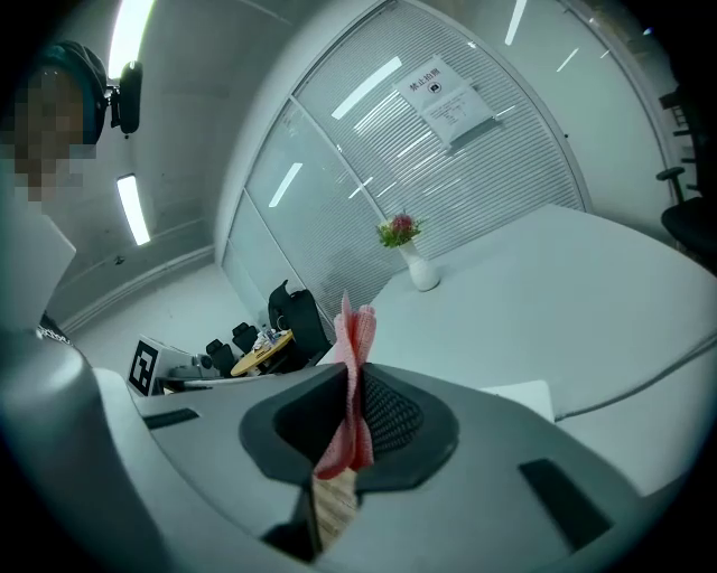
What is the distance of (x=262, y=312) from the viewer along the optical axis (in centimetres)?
312.6

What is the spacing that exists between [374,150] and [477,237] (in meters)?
0.81

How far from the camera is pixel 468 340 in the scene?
0.29 metres

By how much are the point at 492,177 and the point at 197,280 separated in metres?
4.92

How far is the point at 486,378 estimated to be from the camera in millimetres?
199

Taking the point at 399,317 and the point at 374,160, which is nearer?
the point at 399,317

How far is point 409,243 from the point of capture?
2.010 ft

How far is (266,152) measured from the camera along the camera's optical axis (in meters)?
1.33

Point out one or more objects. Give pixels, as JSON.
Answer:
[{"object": "cloth", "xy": [354, 369]}, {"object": "strip", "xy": [521, 397]}]

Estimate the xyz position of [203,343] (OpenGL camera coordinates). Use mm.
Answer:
(-3242, -1337, -2774)

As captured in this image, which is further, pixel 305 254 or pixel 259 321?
pixel 259 321

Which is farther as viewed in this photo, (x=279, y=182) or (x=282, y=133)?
(x=279, y=182)

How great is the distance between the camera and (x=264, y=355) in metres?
1.38

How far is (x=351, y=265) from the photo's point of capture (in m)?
1.42

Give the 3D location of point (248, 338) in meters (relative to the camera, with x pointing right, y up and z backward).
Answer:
(-2.364, -1.284, -3.279)

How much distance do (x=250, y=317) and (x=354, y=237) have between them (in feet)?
11.99

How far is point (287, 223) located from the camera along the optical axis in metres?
1.61

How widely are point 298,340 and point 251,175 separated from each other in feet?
6.17
